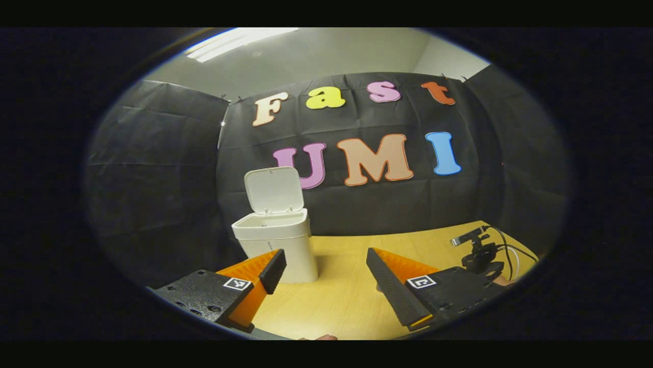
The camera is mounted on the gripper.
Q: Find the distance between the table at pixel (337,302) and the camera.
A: 33.3 centimetres
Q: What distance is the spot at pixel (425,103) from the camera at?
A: 66.1 centimetres
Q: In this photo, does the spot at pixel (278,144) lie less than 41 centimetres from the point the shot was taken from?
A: no
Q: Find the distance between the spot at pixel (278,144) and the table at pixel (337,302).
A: 88.8 centimetres
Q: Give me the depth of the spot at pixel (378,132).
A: 73.6 centimetres
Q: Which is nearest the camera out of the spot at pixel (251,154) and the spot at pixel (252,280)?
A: the spot at pixel (252,280)
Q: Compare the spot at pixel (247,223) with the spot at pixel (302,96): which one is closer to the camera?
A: the spot at pixel (247,223)
